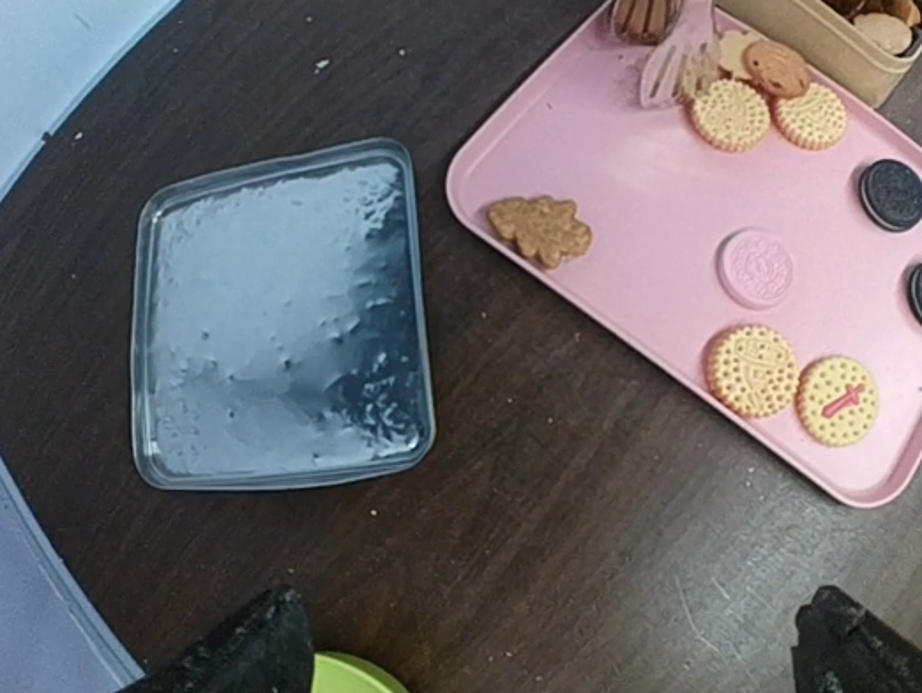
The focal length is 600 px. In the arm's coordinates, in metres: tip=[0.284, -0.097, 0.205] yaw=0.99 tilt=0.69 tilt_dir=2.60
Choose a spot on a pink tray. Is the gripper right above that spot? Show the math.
Pink tray: at (663, 197)
Spot straight below the gripper: (565, 532)
Offset right in the picture ≈ 0.054 m
Offset up in the picture ≈ 0.178 m
Picture right, in the arm's axes = (cos(yaw), sin(yaw)) = (cos(0.99), sin(0.99)) = (0.549, 0.836)
Picture up, in the arm's axes = (-sin(yaw), cos(yaw)) = (-0.836, 0.549)
Move = offset right * picture right + offset up * picture up = 0.054 * (0.549, 0.836) + 0.178 * (-0.836, 0.549) = (-0.119, 0.143) m
Target = tip + move = (0.284, -0.097) + (-0.119, 0.143) = (0.165, 0.046) m
Distance to move = sqrt((-0.119)^2 + 0.143^2) = 0.186 m
Lined up (within 0.02 m)? 0.186 >= 0.02, so no
